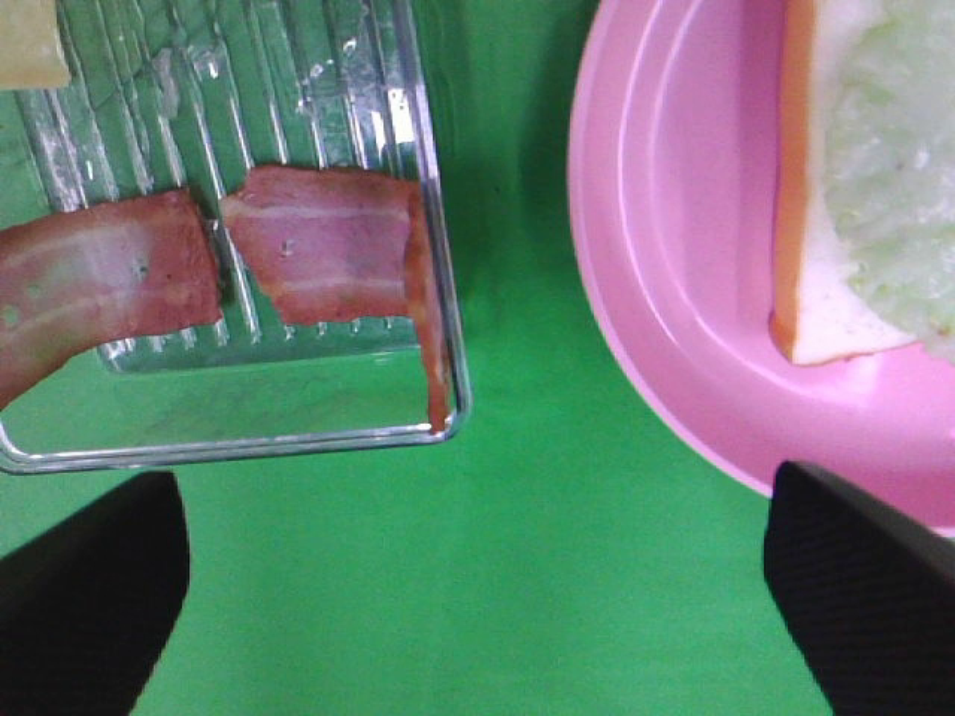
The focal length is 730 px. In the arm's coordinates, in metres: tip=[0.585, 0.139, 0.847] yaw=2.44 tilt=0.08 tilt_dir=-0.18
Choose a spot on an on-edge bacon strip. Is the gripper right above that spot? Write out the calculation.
On-edge bacon strip: pixel (124, 269)
Where the gripper would land: (494, 282)
Error right in the picture ~ -0.114 m
Error up in the picture ~ 0.000 m
Picture right, in the arm's axes = (cos(yaw), sin(yaw)) = (cos(2.44), sin(2.44)) = (-0.764, 0.645)
Picture up, in the arm's axes = (-sin(yaw), cos(yaw)) = (-0.645, -0.764)
Move = error right * picture right + error up * picture up = -0.114 * (-0.764, 0.645) + 0.000 * (-0.645, -0.764) = (0.087, -0.074) m
New position = tip + move = (0.585, 0.139) + (0.087, -0.074) = (0.672, 0.065) m
Distance to move = sqrt(0.087**2 + (-0.074)**2) = 0.114 m
Lined up (within 0.02 m)? 0.114 >= 0.02, so no
